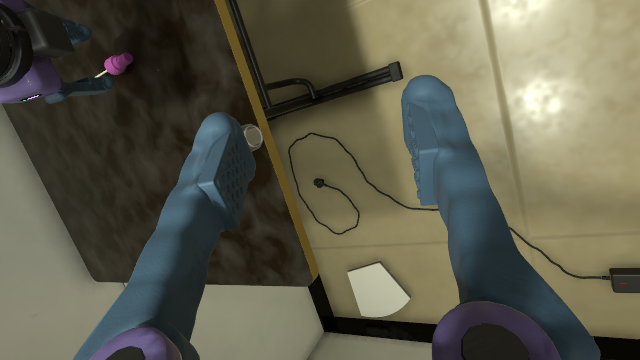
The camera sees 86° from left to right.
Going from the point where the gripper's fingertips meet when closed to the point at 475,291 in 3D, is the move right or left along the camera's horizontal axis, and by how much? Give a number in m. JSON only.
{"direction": "right", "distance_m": 0.028}

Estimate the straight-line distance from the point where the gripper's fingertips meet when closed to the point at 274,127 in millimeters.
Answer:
1210

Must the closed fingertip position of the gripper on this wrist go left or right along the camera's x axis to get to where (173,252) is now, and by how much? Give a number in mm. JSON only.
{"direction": "left", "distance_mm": 38}

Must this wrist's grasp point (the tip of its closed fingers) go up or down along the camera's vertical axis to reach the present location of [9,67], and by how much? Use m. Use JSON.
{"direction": "up", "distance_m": 0.070}

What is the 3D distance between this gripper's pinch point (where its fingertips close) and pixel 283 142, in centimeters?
120.3

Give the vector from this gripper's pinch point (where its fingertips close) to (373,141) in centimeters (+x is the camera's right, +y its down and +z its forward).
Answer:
(17.6, -10.9, 101.6)

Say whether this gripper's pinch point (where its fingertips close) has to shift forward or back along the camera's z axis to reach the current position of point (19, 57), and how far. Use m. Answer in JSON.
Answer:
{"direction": "forward", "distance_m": 0.140}

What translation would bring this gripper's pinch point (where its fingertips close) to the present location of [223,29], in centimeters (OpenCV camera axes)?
(-10.6, -14.4, 24.2)

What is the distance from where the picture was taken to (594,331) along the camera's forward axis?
3.389 ft

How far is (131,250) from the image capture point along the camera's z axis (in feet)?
2.089

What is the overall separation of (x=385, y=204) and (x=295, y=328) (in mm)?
583

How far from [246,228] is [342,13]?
832mm

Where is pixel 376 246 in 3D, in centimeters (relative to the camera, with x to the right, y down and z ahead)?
(21.0, 24.8, 129.0)

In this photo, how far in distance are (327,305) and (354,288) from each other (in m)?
0.183

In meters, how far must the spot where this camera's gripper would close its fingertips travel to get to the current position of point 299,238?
0.314

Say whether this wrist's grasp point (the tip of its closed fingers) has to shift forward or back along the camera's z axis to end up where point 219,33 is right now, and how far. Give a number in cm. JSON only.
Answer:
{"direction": "forward", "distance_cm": 24.6}

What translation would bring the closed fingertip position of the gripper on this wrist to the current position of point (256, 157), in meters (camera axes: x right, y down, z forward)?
(-0.078, -0.008, 0.283)

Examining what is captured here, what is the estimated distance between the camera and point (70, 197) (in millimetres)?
676

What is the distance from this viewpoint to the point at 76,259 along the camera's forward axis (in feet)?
2.444

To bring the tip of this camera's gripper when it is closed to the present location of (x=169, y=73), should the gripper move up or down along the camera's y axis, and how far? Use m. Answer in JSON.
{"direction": "up", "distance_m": 0.115}
